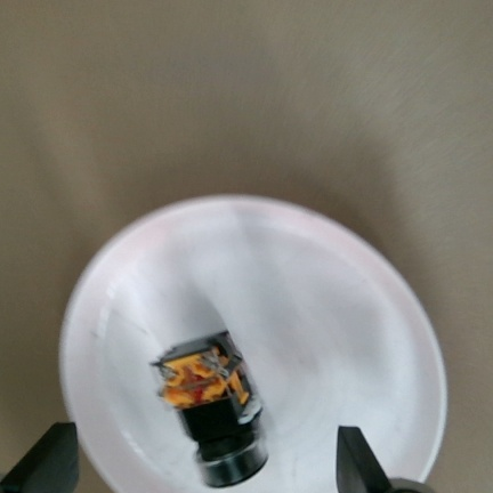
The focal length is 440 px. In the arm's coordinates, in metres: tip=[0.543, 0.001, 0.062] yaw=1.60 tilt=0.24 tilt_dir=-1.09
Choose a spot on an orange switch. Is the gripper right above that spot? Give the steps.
Orange switch: pixel (211, 405)
Spot straight below the gripper: (228, 399)
Offset right in the picture ≈ -0.008 m
Offset up in the picture ≈ -0.004 m
Picture right, in the arm's axes = (cos(yaw), sin(yaw)) = (cos(1.60), sin(1.60)) = (-0.029, 1.000)
Picture up, in the arm's axes = (-sin(yaw), cos(yaw)) = (-1.000, -0.029)
Move = offset right · picture right + offset up · picture up = -0.008 · (-0.029, 1.000) + (-0.004) · (-1.000, -0.029) = (0.004, -0.008) m
Target = tip + move = (0.543, 0.001) + (0.004, -0.008) = (0.547, -0.007) m
Length of the move = √(0.004² + (-0.008)²) = 0.009 m
Lined up (within 0.02 m)? 0.009 < 0.02, so yes
